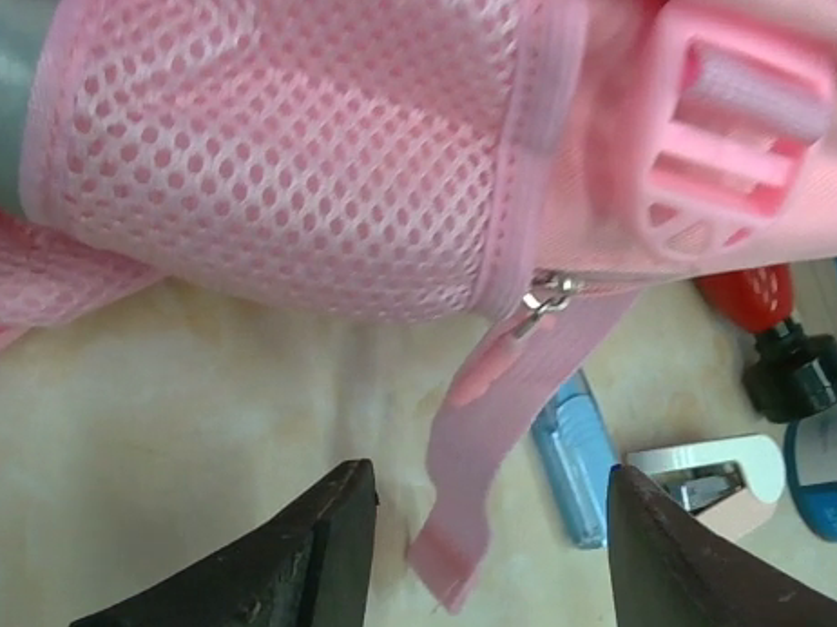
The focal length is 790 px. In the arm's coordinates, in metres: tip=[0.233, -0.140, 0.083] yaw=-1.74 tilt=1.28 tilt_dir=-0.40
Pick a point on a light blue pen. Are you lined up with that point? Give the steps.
Light blue pen: at (577, 452)
Going straight down, the gripper lands at: (315, 529)
Error right in the picture ≈ 0.082 m
Error up in the picture ≈ 0.031 m
Picture right, in the arm's axes = (cos(yaw), sin(yaw)) = (cos(-1.74), sin(-1.74)) = (-0.168, -0.986)
Picture up, in the arm's axes = (-sin(yaw), cos(yaw)) = (0.986, -0.168)
Move = error right × picture right + error up × picture up = 0.082 × (-0.168, -0.986) + 0.031 × (0.986, -0.168) = (0.017, -0.086) m
Target = tip + move = (0.233, -0.140) + (0.017, -0.086) = (0.250, -0.226) m
Distance to move = √(0.017² + (-0.086)²) = 0.088 m
Lined up (within 0.02 m)? 0.088 ≥ 0.02, so no
